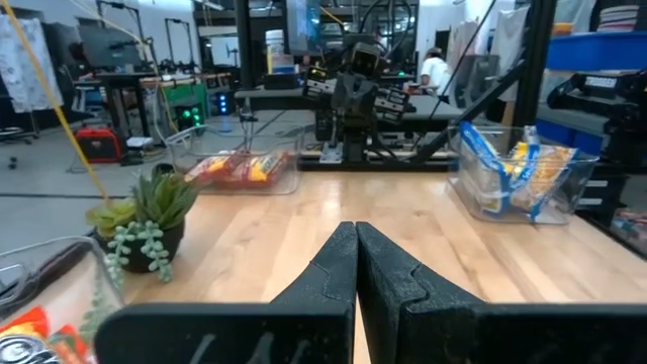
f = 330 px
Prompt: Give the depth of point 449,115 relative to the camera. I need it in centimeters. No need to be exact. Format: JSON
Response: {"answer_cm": 106}

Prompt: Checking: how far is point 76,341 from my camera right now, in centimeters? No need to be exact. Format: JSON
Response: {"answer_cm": 21}

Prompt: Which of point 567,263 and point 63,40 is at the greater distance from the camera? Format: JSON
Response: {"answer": "point 63,40"}

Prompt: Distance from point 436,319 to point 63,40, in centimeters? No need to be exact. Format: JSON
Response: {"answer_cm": 598}

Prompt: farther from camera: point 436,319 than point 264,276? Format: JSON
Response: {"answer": false}

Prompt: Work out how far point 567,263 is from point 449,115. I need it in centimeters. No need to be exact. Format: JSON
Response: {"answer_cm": 74}

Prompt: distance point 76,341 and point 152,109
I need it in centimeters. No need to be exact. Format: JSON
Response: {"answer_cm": 472}

